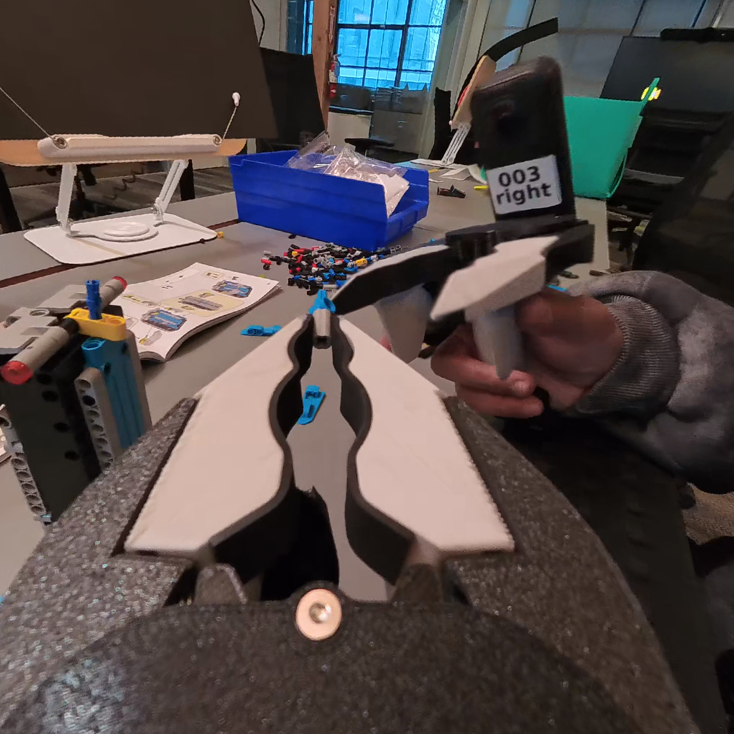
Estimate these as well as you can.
From the camera's point of view, which is nearer: the blue bin seen at (327, 199) or the small grey peg seen at (321, 331)?
a) the small grey peg
b) the blue bin
=> a) the small grey peg
Say the depth of the open instruction booklet seen at (190, 302).
a) 21.3 cm
b) 38.6 cm
=> b) 38.6 cm
Estimate depth: the spot at (77, 596).
a) 11.7 cm
b) 25.8 cm
c) 56.7 cm
d) 5.3 cm
=> d) 5.3 cm
Please give distance of the open instruction booklet seen at (190, 302) from the blue bin seen at (327, 199).
a) 30.0 cm
b) 60.0 cm
=> a) 30.0 cm
Please tell me the depth of the spot at (714, 121) as seen from the camera.
a) 161.4 cm
b) 267.5 cm
=> b) 267.5 cm
Tell me: the spot at (144, 424) or the spot at (562, 425), which is nearer the camera?
a) the spot at (144, 424)
b) the spot at (562, 425)
=> a) the spot at (144, 424)
How far is the spot at (226, 155) beyond the spot at (259, 317) as seen from the camera?
a) 20.2 cm
b) 13.0 cm
=> b) 13.0 cm
What's the depth of the spot at (327, 165) in this frame?
a) 46.3 cm
b) 95.3 cm
c) 66.4 cm
=> c) 66.4 cm
